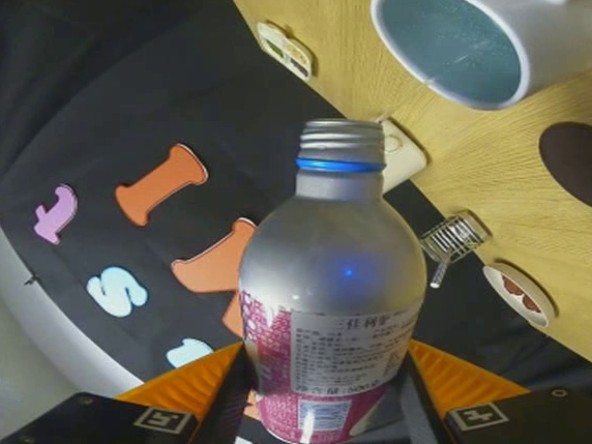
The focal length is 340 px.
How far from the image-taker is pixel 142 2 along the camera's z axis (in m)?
0.703

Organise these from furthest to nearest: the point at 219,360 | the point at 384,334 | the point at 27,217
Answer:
the point at 27,217
the point at 219,360
the point at 384,334

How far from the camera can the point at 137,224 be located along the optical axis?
924 millimetres

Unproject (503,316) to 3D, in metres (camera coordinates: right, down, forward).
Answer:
(0.676, 0.354, 0.921)

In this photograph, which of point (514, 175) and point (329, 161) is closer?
point (329, 161)

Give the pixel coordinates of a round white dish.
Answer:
(520, 295)

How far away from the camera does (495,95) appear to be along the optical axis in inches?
4.86

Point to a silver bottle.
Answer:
(331, 274)

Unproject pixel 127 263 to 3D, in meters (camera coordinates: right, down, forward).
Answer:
(-0.517, 0.143, 0.946)

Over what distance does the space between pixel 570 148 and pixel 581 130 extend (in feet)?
0.090

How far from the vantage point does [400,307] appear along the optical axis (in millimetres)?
100

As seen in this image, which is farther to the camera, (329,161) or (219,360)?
(219,360)

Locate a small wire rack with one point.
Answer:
[454, 238]

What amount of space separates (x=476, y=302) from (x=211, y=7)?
1312 millimetres

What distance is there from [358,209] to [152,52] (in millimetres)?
1023

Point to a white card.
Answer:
[286, 50]

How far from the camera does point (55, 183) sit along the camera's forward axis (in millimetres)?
915

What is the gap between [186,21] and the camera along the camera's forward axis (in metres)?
0.801

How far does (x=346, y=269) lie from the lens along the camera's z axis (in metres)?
0.095

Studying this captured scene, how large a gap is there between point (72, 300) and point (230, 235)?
0.676 meters

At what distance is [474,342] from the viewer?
941 mm

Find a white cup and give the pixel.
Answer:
[499,30]

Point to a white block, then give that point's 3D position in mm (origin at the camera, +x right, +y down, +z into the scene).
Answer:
[401, 153], at (164, -124, 504)
